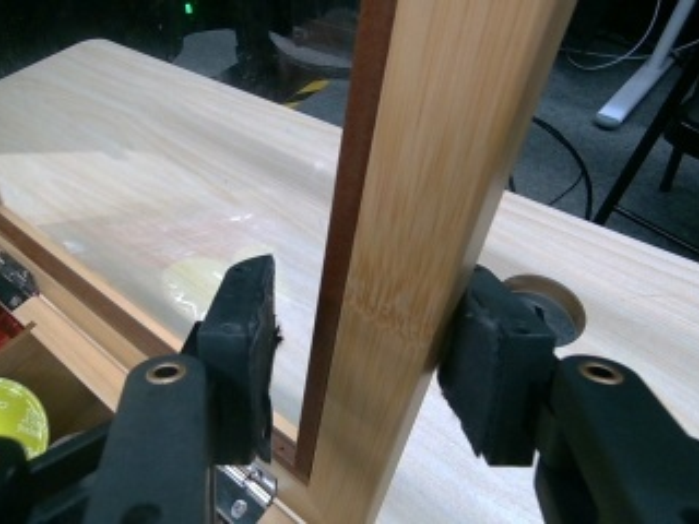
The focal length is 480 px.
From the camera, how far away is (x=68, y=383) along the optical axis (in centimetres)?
19.0

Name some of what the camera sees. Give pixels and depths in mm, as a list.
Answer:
- lid (418,197): 71 mm

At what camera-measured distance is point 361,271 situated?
0.082 m

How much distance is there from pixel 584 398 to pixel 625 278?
26.5cm

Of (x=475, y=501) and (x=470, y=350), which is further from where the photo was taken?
(x=475, y=501)

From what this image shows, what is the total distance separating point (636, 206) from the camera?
1258 mm

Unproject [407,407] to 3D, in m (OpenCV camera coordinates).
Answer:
(0.011, 0.027, 0.090)

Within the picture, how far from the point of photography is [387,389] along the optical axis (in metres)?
0.090

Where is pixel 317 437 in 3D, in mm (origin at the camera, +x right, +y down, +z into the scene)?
(-8, 42, 112)

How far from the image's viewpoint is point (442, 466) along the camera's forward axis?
222mm

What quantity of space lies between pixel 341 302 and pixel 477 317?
0.024m

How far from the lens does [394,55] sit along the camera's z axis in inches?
2.52

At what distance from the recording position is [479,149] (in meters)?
0.065

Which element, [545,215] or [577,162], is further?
[577,162]

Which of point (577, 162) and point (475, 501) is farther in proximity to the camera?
point (577, 162)

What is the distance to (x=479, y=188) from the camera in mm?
68

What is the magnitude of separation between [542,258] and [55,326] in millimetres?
269
